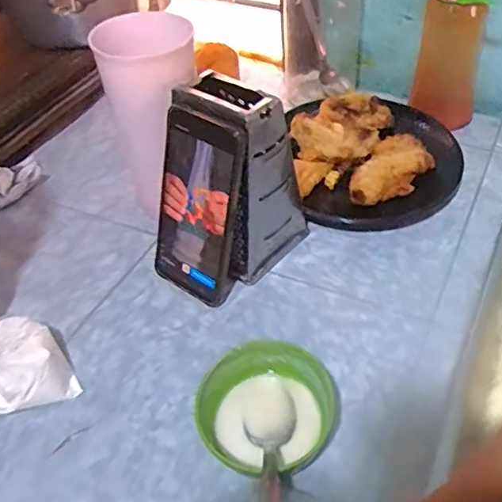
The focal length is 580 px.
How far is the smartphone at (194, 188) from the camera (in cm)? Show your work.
Edge pixels: (209, 120), (193, 297)
Physical size parallel to the image plane ≈ 15.2 cm
Size in the image = √((209 − 193)² + (297 − 120)²) = 178 px
Distance from the camera = focal length × physical size / size in the image = 580 × 15.2 / 178 = 49.5 cm
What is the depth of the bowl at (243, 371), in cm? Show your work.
Edge pixels: (193, 408), (341, 408)
Physical size parallel to the image plane ≈ 10.4 cm
Size in the image = 341 − 193 = 148 px
Distance from the camera = focal length × physical size / size in the image = 580 × 10.4 / 148 = 40.8 cm
